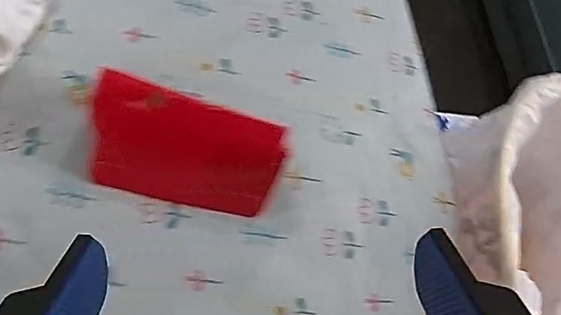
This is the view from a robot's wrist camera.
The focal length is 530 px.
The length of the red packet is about 9.1 cm.
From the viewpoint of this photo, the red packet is 23.8 cm away.
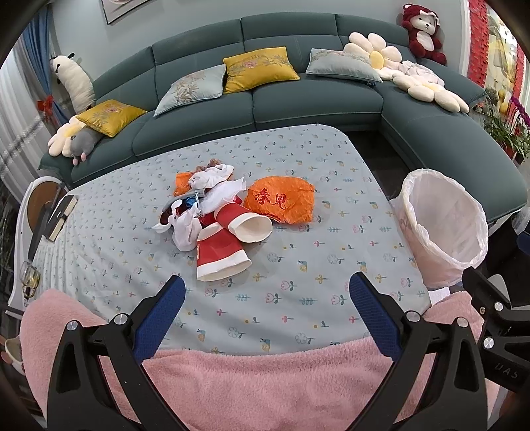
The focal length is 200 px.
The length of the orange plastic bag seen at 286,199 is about 12.9 cm.
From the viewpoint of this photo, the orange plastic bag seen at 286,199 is 37.9 cm away.
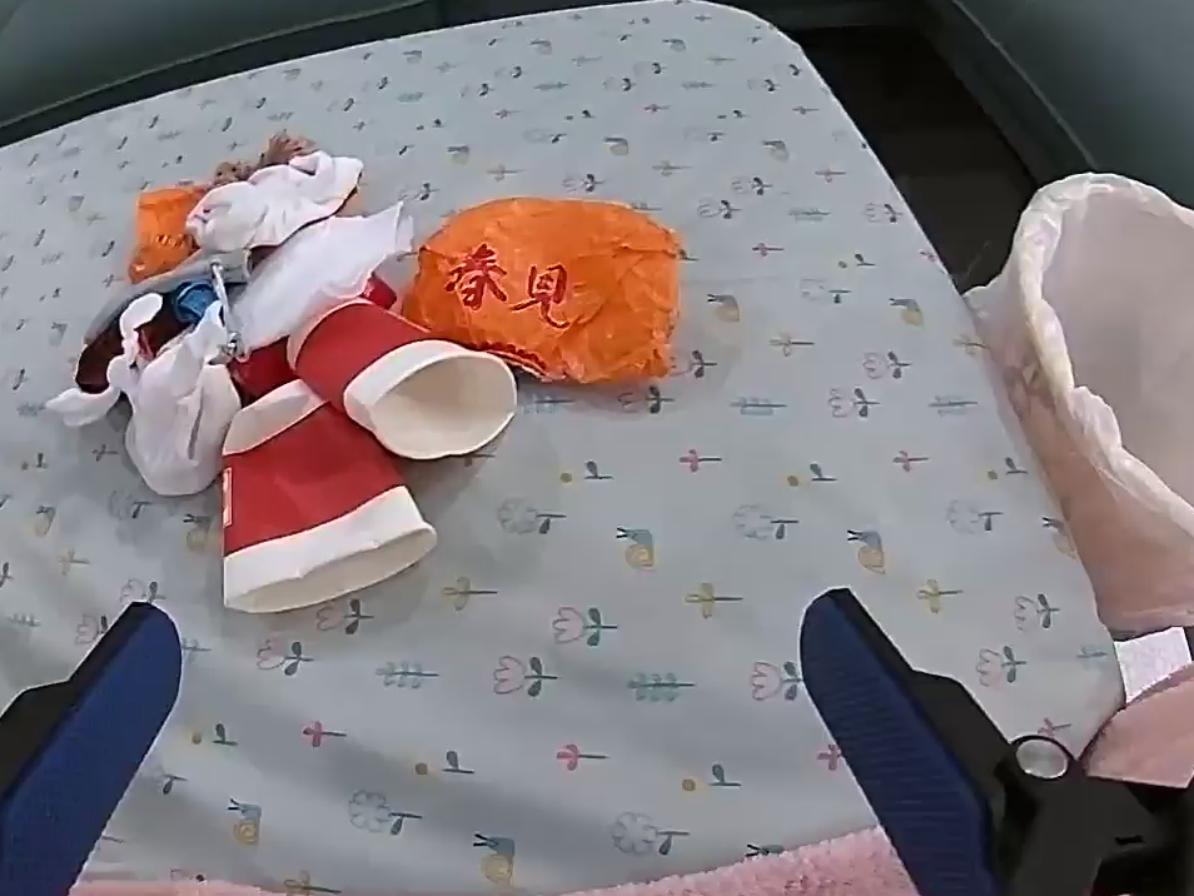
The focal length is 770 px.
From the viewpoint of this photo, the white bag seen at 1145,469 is 24.6 cm away.
